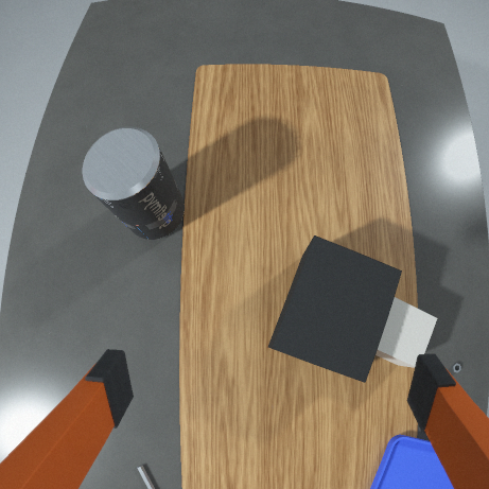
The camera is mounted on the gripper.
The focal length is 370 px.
<question>fingertips to the box at (336,309), forward component along the approach axis only?
A: 0.103 metres
B: 0.261 metres
C: 0.164 metres
D: 0.065 metres</question>
<answer>C</answer>
<question>What's the sideways correction so the jaws line up with the tray at (413,484)?
A: 0.160 metres left
B: 0.160 metres right</question>
<answer>B</answer>
<question>What left/right and up/down correction puts the can at (134,181) dead ahead of the jaws?
A: 0.103 metres right, 0.058 metres up
B: 0.103 metres left, 0.058 metres up
C: 0.103 metres right, 0.058 metres down
D: 0.103 metres left, 0.058 metres down</question>
<answer>B</answer>
<question>Operator question: how far should I jog the arm left/right and up/down to center on pixel (159,123)?
A: 0.135 metres right, 0.119 metres down
B: 0.135 metres left, 0.119 metres down
C: 0.135 metres left, 0.119 metres up
D: 0.135 metres right, 0.119 metres up</question>
<answer>C</answer>
